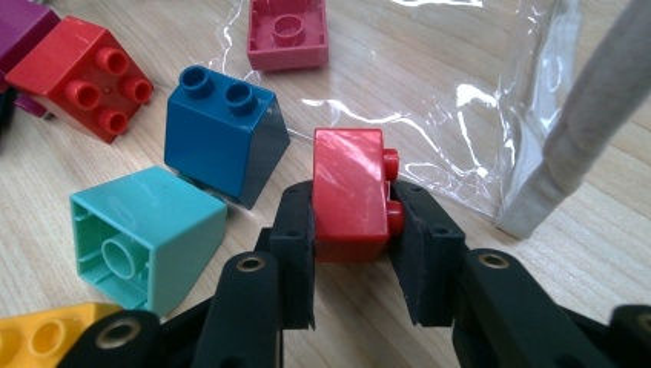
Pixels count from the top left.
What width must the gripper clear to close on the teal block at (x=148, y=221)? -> The width of the teal block at (x=148, y=221) is 1.6 in.
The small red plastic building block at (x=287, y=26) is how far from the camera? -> The camera is separated from the small red plastic building block at (x=287, y=26) by 5.5 in.
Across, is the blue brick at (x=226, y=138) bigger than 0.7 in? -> Yep.
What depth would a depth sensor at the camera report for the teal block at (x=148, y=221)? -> From where the picture was taken, the teal block at (x=148, y=221) is about 3.6 in away.
